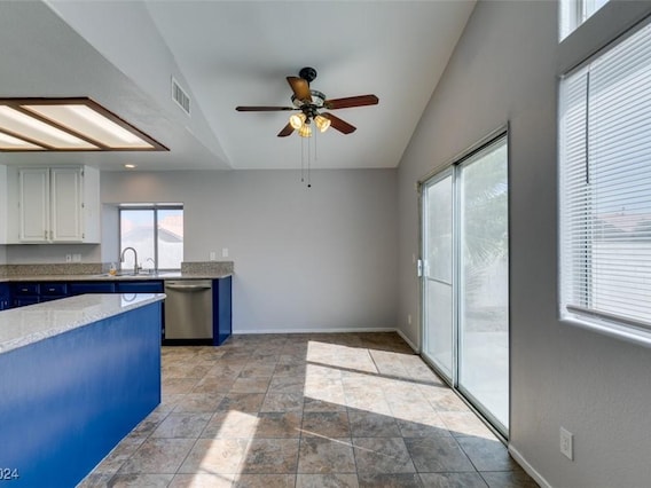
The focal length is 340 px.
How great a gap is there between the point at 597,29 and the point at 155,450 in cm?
327

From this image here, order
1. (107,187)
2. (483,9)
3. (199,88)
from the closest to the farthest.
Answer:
(483,9) < (199,88) < (107,187)

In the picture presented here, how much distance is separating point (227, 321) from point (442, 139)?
3.66 metres

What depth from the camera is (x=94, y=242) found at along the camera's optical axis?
4.78 metres

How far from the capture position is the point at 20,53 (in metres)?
1.93

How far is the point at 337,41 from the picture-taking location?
294 centimetres

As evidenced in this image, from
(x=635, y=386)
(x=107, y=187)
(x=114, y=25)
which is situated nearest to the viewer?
(x=635, y=386)

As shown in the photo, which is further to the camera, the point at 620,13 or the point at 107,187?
the point at 107,187

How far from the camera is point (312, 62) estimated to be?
3121mm

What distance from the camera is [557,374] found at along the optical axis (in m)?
1.75

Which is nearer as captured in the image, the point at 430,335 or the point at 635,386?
the point at 635,386

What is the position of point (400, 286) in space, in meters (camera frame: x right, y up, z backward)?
(1.10, -0.63, -5.04)

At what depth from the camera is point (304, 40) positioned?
290cm

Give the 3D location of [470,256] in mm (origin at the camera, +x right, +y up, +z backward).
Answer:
(1238, -103, -2951)

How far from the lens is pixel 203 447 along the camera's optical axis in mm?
2233

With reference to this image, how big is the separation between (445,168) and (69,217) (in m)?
4.80

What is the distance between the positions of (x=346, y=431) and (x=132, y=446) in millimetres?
1434

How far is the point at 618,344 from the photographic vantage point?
139 cm

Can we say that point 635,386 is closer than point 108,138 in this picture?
Yes

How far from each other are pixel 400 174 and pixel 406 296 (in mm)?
1755

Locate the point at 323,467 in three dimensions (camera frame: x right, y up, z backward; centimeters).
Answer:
(-1, -132, -203)

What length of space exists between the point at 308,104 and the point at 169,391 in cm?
283

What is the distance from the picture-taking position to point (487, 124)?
2456mm
